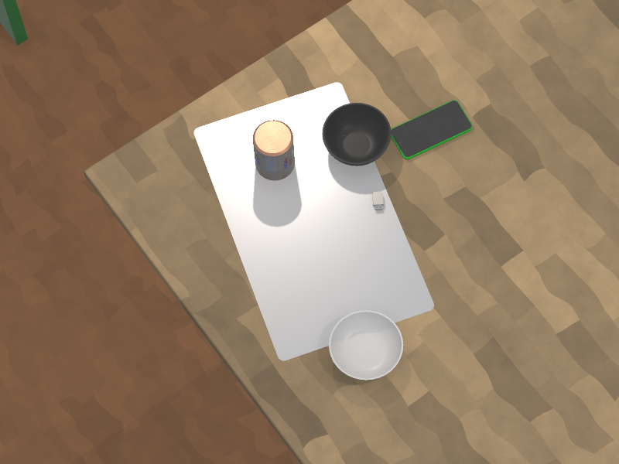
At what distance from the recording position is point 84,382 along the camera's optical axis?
4.259 metres

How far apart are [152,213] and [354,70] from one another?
1.577 feet

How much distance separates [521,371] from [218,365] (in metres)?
1.132

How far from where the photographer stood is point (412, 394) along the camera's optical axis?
3.288 m

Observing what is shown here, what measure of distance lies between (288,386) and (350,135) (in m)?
0.509

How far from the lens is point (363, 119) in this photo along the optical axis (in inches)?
137.55

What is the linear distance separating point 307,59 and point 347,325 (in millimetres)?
559

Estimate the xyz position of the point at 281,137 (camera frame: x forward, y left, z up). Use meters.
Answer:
(3.379, 0.051, 0.172)

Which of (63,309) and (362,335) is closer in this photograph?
(362,335)

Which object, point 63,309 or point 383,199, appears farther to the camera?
point 63,309

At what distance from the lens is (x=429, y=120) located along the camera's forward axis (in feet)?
11.486

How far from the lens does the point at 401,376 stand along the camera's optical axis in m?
3.302

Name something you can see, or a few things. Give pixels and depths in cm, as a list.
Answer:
- plug [377,200]: 343.4 cm
- bowl [356,134]: 349.7 cm

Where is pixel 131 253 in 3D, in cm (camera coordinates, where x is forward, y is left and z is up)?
(438.8, 42.1, -5.0)

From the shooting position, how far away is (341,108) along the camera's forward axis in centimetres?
347.2

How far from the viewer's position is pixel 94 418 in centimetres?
422.2

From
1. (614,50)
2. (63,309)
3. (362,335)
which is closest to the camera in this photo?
(362,335)

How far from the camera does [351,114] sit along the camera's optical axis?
11.450 ft
